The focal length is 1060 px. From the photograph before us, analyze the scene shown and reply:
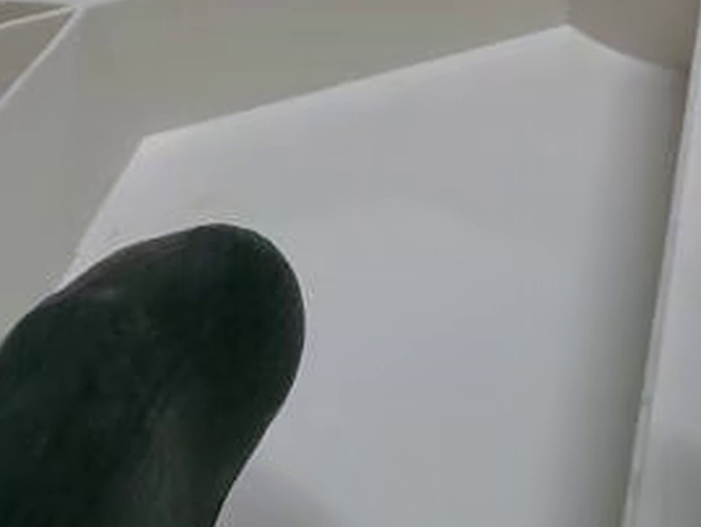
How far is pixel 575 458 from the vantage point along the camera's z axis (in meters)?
0.14

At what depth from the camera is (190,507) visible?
0.08 metres

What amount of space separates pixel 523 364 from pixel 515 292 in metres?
0.01

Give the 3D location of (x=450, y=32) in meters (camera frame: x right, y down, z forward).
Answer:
(0.020, -0.045, 0.201)

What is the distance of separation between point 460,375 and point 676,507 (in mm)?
36

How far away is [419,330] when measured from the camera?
0.519 feet

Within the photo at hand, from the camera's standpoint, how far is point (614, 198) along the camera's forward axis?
17.4 centimetres

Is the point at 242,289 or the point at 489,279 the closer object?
the point at 242,289

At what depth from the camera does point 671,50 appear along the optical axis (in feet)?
0.63

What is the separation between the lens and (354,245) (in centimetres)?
17.3

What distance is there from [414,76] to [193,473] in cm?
13.3

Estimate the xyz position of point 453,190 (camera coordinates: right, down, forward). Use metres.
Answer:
(0.018, -0.013, 0.179)

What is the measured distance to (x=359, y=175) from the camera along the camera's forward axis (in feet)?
0.61

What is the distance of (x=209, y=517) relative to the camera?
8.4cm

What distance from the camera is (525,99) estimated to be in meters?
0.19

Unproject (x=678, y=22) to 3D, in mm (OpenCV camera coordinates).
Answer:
(62, -46, 189)

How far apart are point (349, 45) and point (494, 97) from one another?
29mm

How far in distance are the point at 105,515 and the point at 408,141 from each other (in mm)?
129

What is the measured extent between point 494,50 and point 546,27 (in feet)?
0.04
